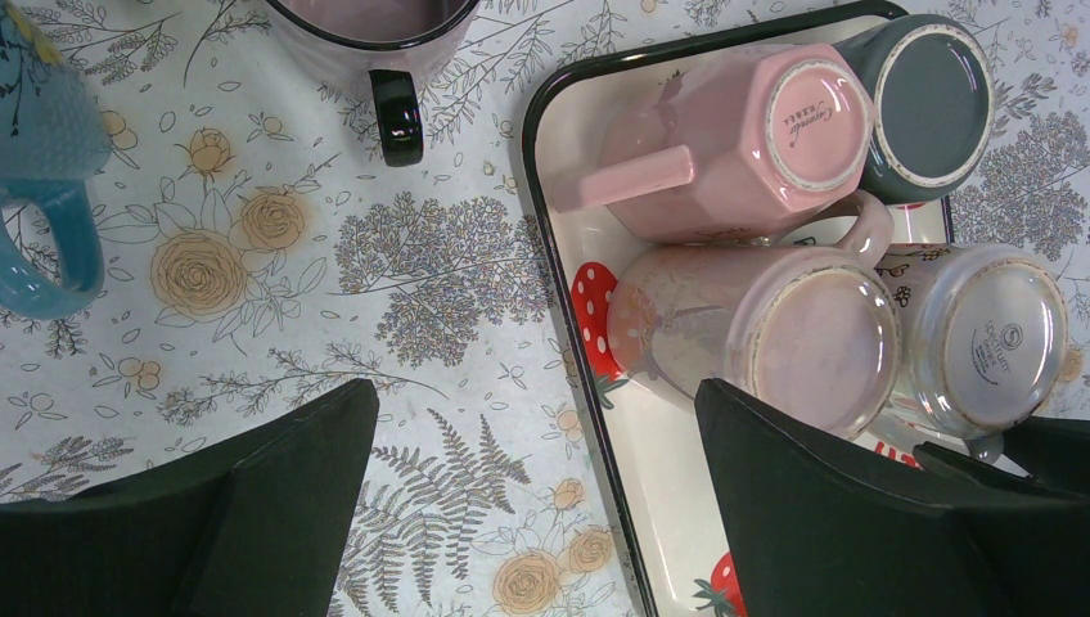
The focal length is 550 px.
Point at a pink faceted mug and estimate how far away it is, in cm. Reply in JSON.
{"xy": [759, 136], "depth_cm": 19.7}
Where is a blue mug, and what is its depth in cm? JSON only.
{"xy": [45, 116], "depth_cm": 17.2}
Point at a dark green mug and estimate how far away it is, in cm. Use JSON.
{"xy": [928, 97], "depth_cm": 24.7}
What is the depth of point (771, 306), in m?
0.202
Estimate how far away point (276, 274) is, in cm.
26.1
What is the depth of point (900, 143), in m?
0.243
